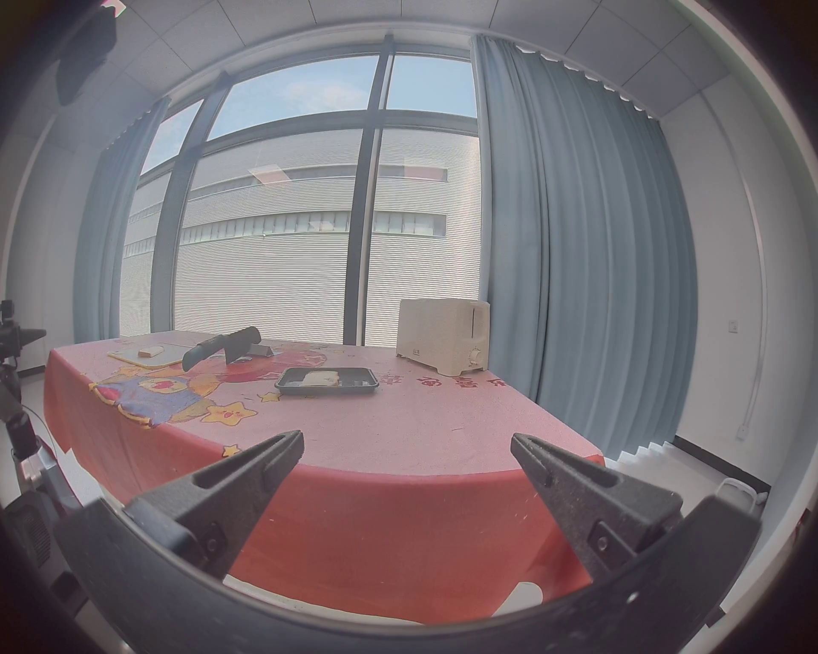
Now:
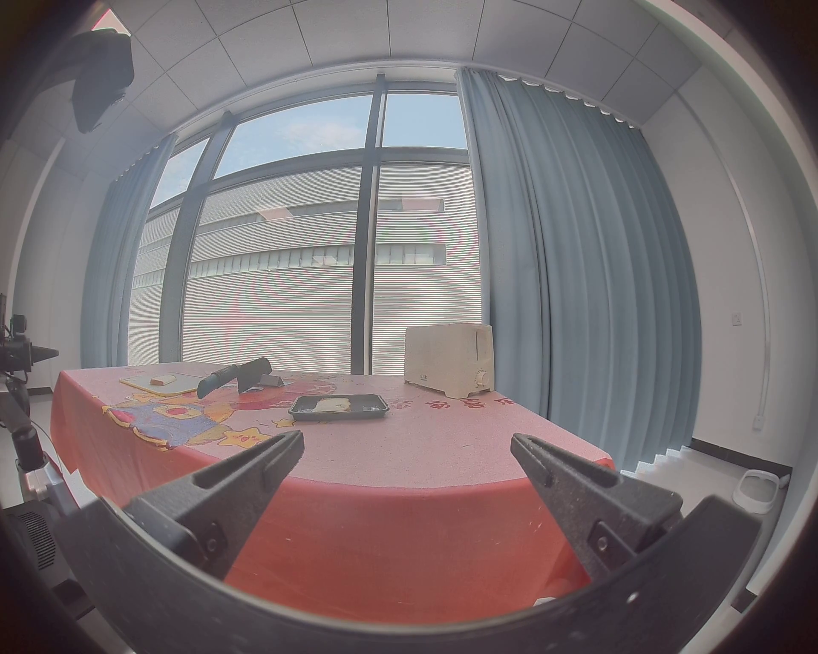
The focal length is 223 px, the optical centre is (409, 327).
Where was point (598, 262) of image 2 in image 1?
[602, 249]
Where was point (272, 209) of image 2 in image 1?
[268, 172]
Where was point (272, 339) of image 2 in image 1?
[262, 308]
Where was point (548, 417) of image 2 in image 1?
[538, 401]
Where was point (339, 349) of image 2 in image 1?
[331, 319]
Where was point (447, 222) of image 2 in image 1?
[449, 192]
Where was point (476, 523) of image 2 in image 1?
[463, 512]
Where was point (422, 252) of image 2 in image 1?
[422, 222]
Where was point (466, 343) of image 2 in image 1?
[462, 319]
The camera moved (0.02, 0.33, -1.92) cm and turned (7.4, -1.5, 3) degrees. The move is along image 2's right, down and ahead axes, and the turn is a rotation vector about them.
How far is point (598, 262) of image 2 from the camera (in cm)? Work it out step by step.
In image 1: (602, 249)
Lens distortion: too large to triangulate
Depth ≈ 91.9 cm
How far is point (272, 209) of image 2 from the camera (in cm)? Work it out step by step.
In image 1: (268, 172)
Lens distortion: too large to triangulate
Depth ≈ 118.1 cm
